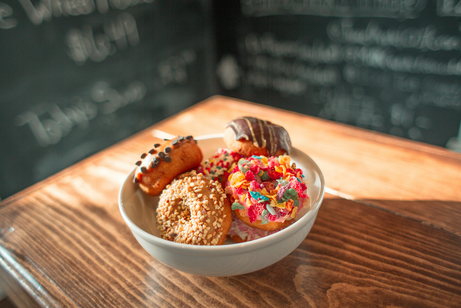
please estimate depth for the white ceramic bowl 205 mm.
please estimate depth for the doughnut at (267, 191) 251 mm.
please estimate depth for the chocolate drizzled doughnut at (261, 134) 308 mm.
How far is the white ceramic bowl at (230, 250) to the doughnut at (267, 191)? 62 mm.
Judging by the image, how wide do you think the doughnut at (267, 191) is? 64 mm.
